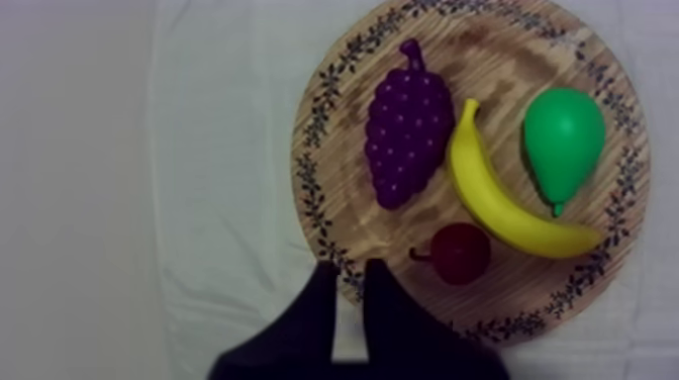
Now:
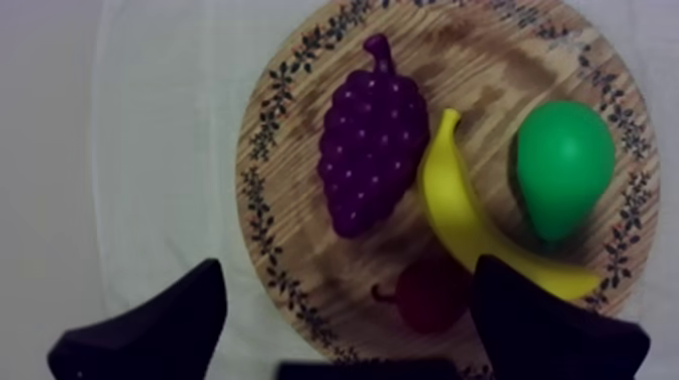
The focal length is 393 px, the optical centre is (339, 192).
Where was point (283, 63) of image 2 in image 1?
[331, 65]
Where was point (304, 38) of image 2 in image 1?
[348, 44]
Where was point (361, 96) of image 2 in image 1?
[399, 89]
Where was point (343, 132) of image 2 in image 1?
[385, 119]
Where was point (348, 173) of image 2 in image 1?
[390, 151]
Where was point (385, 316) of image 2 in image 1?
[422, 277]
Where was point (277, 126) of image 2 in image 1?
[327, 118]
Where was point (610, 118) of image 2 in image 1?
[604, 102]
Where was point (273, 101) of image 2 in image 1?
[323, 97]
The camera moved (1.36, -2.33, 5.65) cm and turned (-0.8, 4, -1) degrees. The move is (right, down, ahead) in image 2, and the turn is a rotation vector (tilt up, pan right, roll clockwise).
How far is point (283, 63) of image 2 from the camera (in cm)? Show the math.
In image 1: (331, 65)
Lens distortion: too large to triangulate
Depth by eye: about 29.8 cm
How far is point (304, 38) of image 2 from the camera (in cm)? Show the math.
In image 1: (348, 44)
Lens distortion: too large to triangulate
Depth by eye: about 29.0 cm
